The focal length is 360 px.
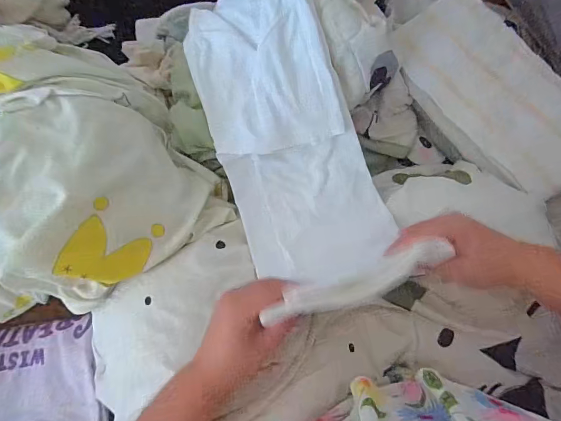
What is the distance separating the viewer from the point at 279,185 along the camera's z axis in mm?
492

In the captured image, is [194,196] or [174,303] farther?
[194,196]

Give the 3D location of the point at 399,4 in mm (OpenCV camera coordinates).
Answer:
(224, -389, 644)

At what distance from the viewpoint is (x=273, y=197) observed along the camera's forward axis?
491 millimetres

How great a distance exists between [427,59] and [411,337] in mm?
402

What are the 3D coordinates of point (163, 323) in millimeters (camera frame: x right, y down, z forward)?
(-127, 122, 419)

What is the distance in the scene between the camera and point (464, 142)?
514mm

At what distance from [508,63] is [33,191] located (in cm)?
63.0

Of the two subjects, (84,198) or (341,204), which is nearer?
(84,198)

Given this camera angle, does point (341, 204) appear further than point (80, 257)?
Yes

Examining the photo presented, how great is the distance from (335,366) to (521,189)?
33.4 cm

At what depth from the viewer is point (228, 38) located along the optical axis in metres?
0.488

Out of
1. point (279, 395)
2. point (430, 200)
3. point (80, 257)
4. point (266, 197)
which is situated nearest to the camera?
point (279, 395)

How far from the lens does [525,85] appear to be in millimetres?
487

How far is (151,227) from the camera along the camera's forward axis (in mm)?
438

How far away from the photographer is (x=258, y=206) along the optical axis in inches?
19.27

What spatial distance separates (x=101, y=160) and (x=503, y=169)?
51.6 centimetres

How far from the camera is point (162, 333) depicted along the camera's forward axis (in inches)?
16.48

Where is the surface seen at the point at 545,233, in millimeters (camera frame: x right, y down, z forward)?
(332, 29, 439)

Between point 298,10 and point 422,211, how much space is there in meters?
0.301

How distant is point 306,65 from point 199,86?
0.501ft

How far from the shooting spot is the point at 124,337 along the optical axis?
434 mm

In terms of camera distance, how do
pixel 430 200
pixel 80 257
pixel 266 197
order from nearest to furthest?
pixel 80 257
pixel 430 200
pixel 266 197
